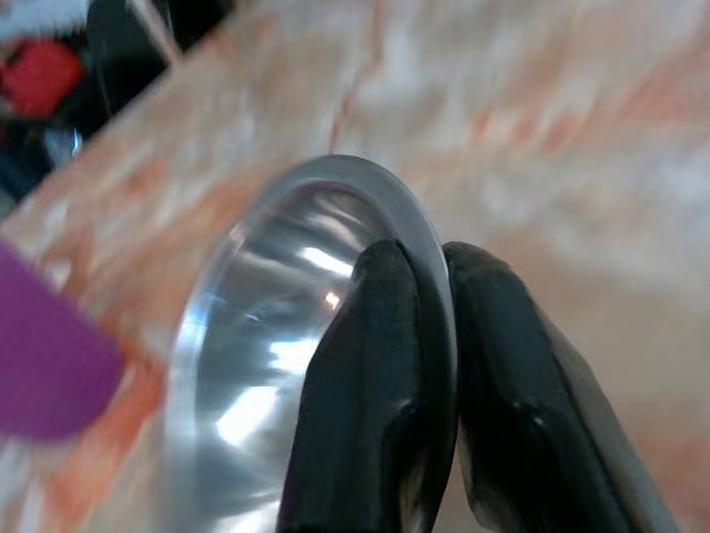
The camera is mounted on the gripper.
Prompt: how far is it point (298,113) to point (335,138)
[1] 4.0 centimeters [2] 2.3 centimeters [3] 6.9 centimeters [4] 1.4 centimeters
Response: 3

Prompt: How far is point (700,134) from point (474,347)?
[1] 19.1 centimeters [2] 13.6 centimeters [3] 26.8 centimeters
Response: 1

Prompt: what depth is point (700,134) at
[1] 118.1 centimeters [2] 18.8 centimeters [3] 34.7 centimeters [4] 64.0 centimeters
Response: 2

Prompt: Report the depth difference of point (298,113) with respect to point (474,347).
[1] 20.0 centimeters [2] 13.6 centimeters [3] 43.0 centimeters [4] 29.3 centimeters
Response: 4

Prompt: Which of point (612,83) and point (335,138) is at the greater distance from the camera?
[1] point (612,83) [2] point (335,138)
Response: 2

Prompt: I'd like the distance from the camera to point (493,273).
[1] 7.4 centimeters [2] 4.5 centimeters
Response: 1

Prompt: Would point (195,364) be more than 10 centimeters from the camera in this shot?
[1] Yes [2] No
Response: 1

Prompt: Distance from point (612,83) to point (195,364)?
[1] 53.5 centimeters [2] 24.7 centimeters
Response: 2

